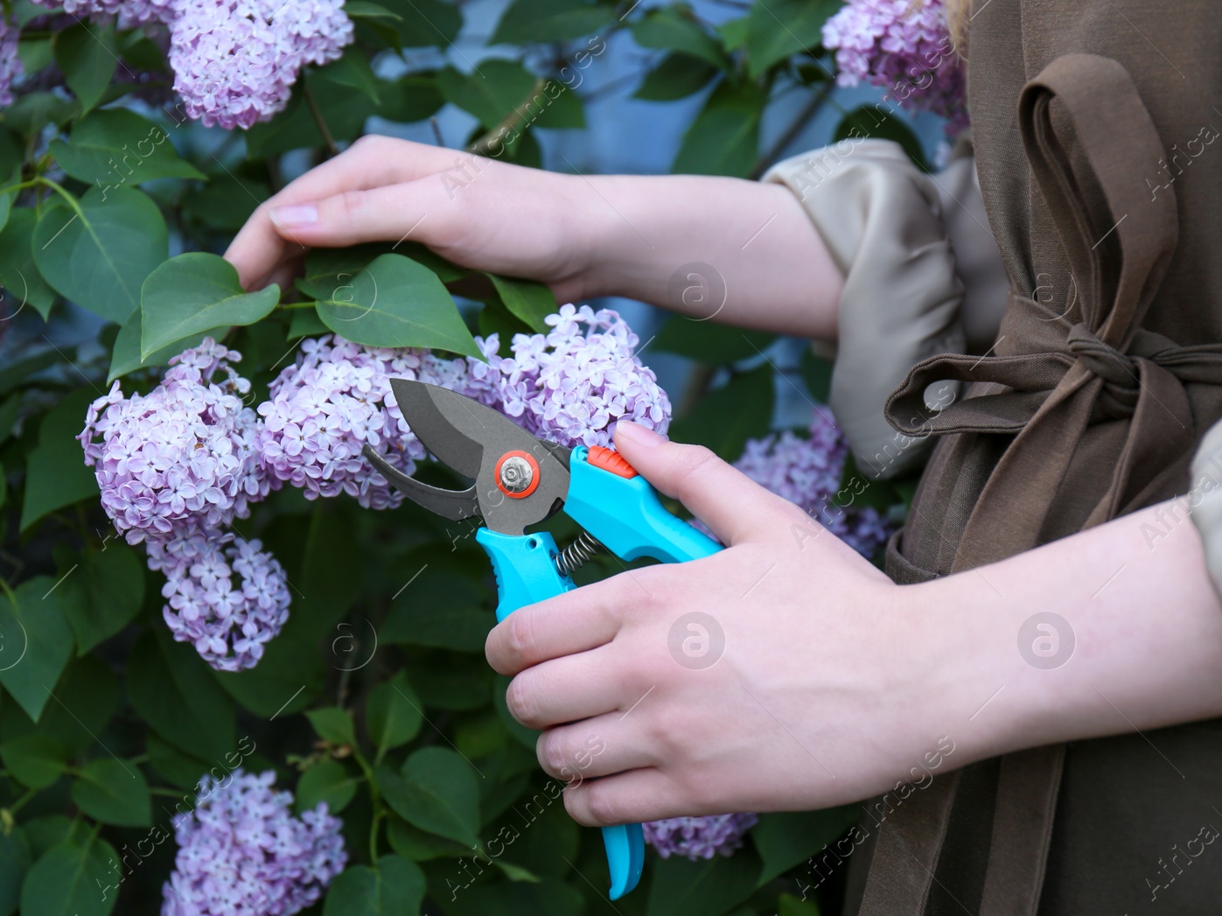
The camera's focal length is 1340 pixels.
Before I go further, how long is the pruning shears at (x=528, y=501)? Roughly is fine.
Approximately 19 cm.
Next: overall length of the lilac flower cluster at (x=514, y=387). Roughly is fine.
Approximately 15 cm.
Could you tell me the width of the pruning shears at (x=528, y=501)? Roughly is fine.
Approximately 6 cm.
